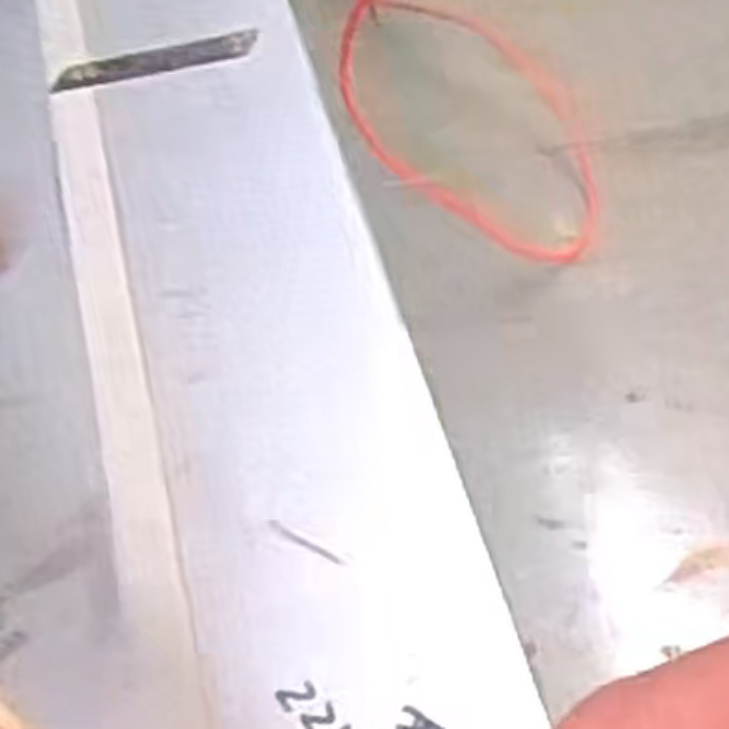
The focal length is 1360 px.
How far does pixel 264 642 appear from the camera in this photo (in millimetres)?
438

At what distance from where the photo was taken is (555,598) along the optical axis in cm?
145.7

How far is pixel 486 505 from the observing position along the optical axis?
150.4 cm

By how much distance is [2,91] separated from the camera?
64.8 cm

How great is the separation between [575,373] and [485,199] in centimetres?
27.8

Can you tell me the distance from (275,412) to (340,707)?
0.13 m

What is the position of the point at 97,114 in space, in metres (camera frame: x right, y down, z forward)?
(-0.121, -0.113, 0.640)

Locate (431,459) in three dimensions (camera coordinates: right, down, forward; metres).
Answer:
(0.023, 0.033, 0.475)

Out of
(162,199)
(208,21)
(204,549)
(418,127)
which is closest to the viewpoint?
(204,549)

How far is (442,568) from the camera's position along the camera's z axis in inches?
17.51

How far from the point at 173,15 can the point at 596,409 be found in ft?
3.28

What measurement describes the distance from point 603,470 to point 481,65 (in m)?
0.71

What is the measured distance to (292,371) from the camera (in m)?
0.52

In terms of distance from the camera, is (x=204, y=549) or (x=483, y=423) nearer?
(x=204, y=549)

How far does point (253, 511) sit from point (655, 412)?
1178 mm

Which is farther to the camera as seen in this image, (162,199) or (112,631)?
(162,199)

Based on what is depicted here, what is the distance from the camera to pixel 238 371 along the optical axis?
0.53 m

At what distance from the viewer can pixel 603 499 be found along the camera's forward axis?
150.9cm

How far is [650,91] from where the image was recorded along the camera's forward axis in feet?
6.44

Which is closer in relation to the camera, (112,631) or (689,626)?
(112,631)

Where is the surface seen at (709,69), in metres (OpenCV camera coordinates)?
(0.507, -0.432, 2.003)

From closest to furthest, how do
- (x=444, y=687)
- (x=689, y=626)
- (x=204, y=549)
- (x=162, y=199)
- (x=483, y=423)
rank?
(x=444, y=687)
(x=204, y=549)
(x=162, y=199)
(x=689, y=626)
(x=483, y=423)

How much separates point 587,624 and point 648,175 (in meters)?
0.69
